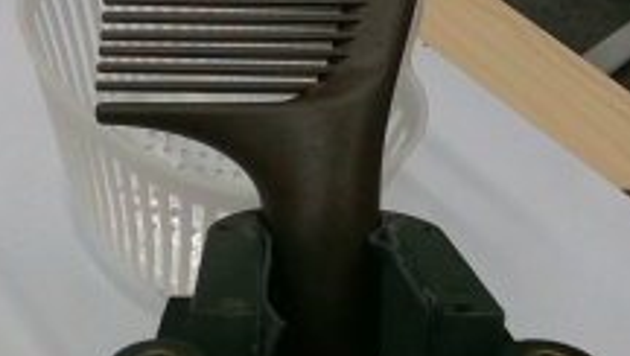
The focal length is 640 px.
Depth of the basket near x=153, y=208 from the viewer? About 18.9 cm.
